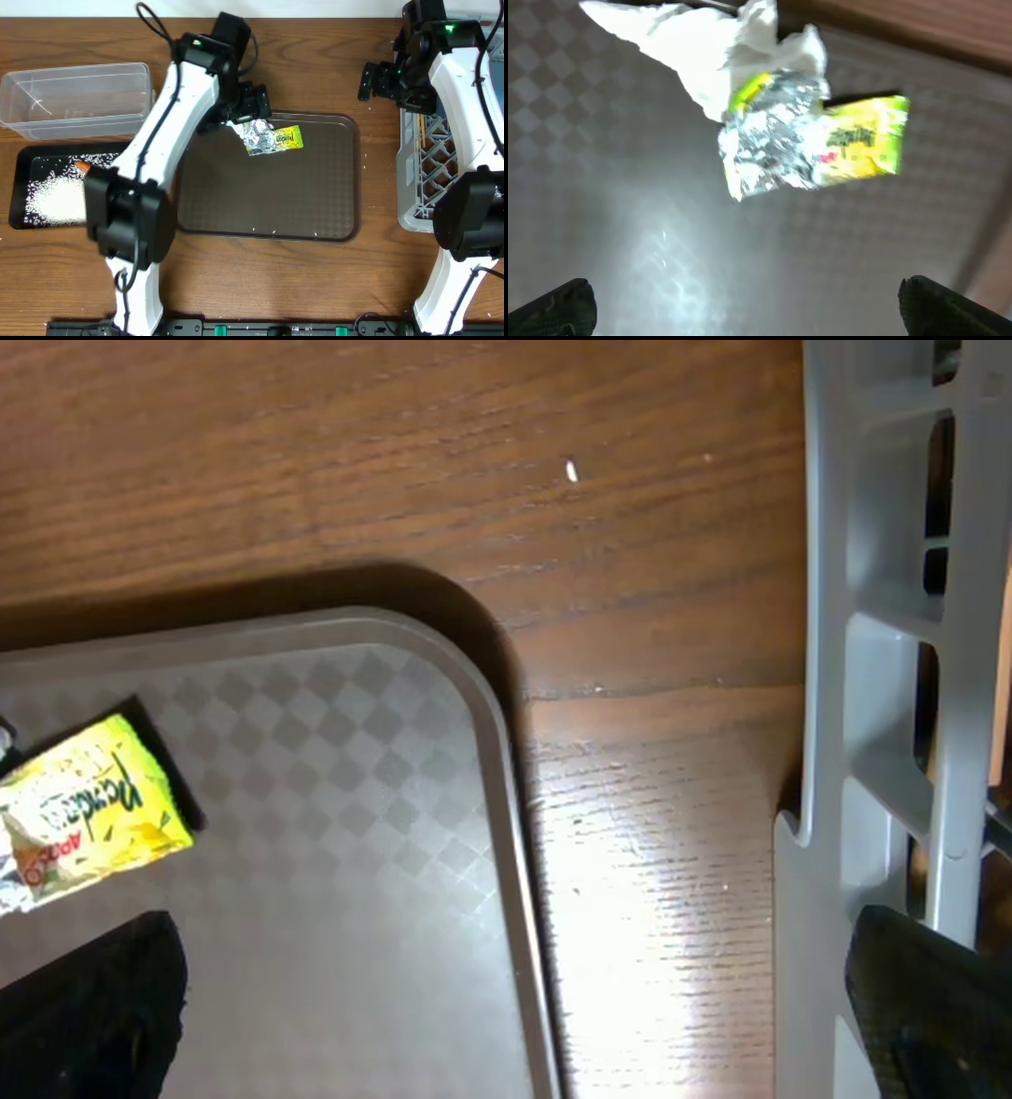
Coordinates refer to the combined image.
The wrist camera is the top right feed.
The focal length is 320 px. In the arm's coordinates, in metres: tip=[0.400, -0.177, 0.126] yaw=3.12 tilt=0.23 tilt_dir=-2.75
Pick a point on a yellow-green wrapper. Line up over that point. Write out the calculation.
Yellow-green wrapper: pixel (862, 134)
Spot straight below the gripper: (702, 161)
Error right in the picture ≈ 0.107 m
Error up in the picture ≈ 0.017 m
Picture right, in the arm's axes = (cos(yaw), sin(yaw)) = (cos(3.12), sin(3.12)) = (-1.000, 0.022)
Picture up, in the arm's axes = (-sin(yaw), cos(yaw)) = (-0.022, -1.000)
Move = error right · picture right + error up · picture up = 0.107 · (-1.000, 0.022) + 0.017 · (-0.022, -1.000) = (-0.107, -0.015) m
Target = tip + move = (0.400, -0.177) + (-0.107, -0.015) = (0.293, -0.192) m
Distance to move = √((-0.107)² + (-0.015)²) = 0.108 m
Lined up to begin with (within 0.02 m)? 0.108 ≥ 0.02, so no
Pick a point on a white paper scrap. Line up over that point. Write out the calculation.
White paper scrap: pixel (693, 40)
Spot straight below the gripper: (702, 161)
Error right in the picture ≈ -0.005 m
Error up in the picture ≈ 0.073 m
Picture right, in the arm's axes = (cos(yaw), sin(yaw)) = (cos(3.12), sin(3.12)) = (-1.000, 0.022)
Picture up, in the arm's axes = (-sin(yaw), cos(yaw)) = (-0.022, -1.000)
Move = error right · picture right + error up · picture up = -0.005 · (-1.000, 0.022) + 0.073 · (-0.022, -1.000) = (0.003, -0.073) m
Target = tip + move = (0.400, -0.177) + (0.003, -0.073) = (0.403, -0.250) m
Distance to move = √(0.003² + (-0.073)²) = 0.073 m
Lined up to begin with (within 0.02 m)? 0.073 ≥ 0.02, so no
